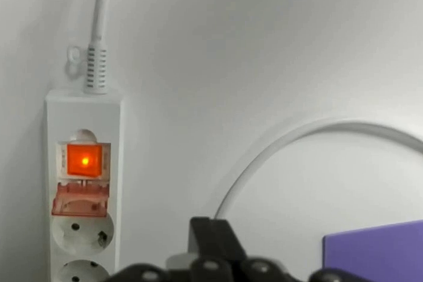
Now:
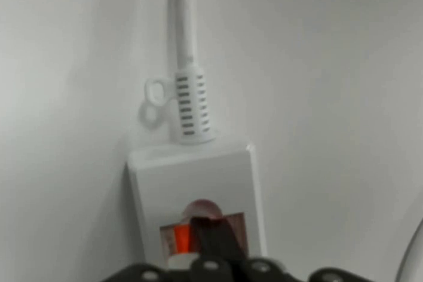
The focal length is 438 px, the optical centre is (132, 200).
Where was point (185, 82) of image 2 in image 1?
[93, 51]
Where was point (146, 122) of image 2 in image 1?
[69, 74]
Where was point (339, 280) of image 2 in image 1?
on the gripper
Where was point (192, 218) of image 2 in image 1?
[80, 141]
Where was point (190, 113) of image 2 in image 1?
[92, 73]
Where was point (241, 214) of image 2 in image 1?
[109, 144]
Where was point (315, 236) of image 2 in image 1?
[167, 177]
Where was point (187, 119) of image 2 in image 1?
[90, 76]
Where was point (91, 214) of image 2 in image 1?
[19, 129]
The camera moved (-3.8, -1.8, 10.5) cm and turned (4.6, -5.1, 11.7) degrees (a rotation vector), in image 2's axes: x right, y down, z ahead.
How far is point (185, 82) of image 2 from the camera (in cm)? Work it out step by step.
Match in image 1: (93, 51)
Lens distortion: small
Corrected for the turn = (93, 51) rotated by (-4.6, 5.1, -11.7) degrees = (107, 97)
Parallax in x = 107 - 185 = -78 px
Pixels from centre = 107 - 132 = -25 px
Depth = (focal length · move right - pixels from centre · move ahead) / parallax = (438 · (-3.8) - (-25) · 10.5) / (-78) = (-1664.4 - (-262.5)) / (-78) = -1401.9 / (-78) = 18.0 cm
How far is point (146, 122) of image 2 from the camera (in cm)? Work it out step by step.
Match in image 1: (69, 74)
Lens distortion: small
Corrected for the turn = (69, 74) rotated by (-4.6, 5.1, -11.7) degrees = (89, 123)
Parallax in x = 89 - 146 = -57 px
Pixels from centre = 89 - 132 = -43 px
Depth = (focal length · move right - pixels from centre · move ahead) / parallax = (438 · (-3.8) - (-43) · 10.5) / (-57) = (-1664.4 - (-451.5)) / (-57) = -1212.9 / (-57) = 21.3 cm
